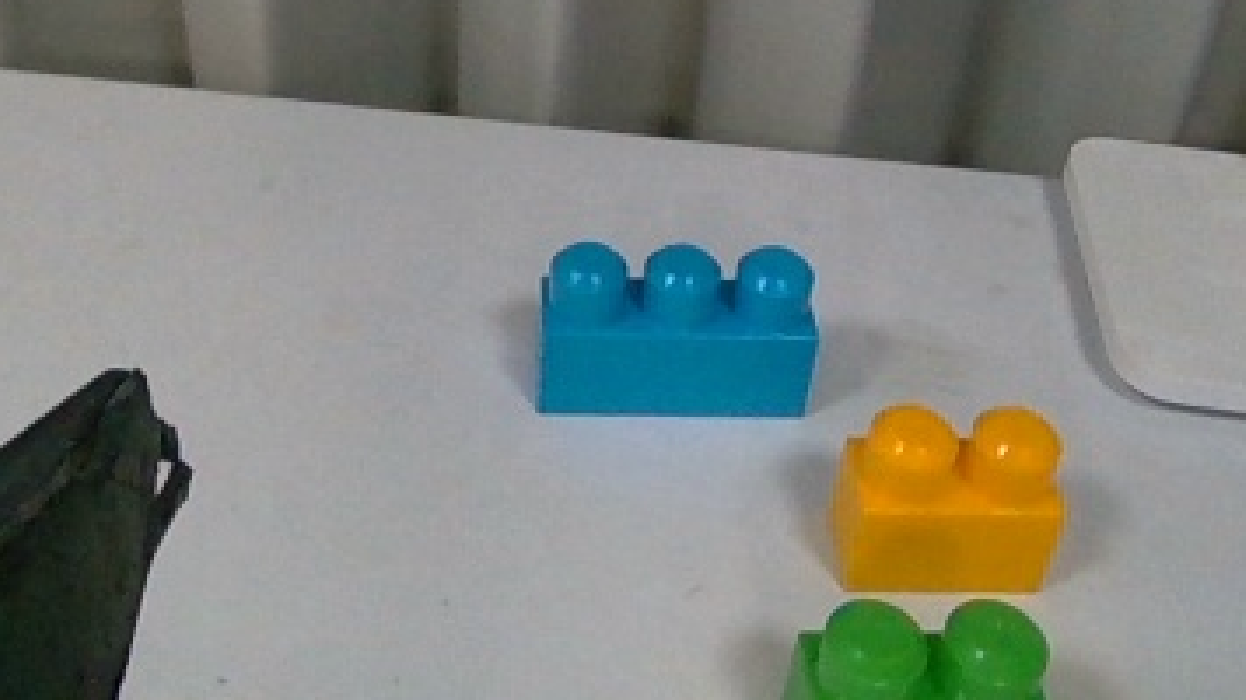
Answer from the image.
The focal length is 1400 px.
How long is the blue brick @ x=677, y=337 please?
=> 9.5 cm.
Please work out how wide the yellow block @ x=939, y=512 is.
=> 6.9 cm.
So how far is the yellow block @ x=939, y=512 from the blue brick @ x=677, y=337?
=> 10.7 cm.
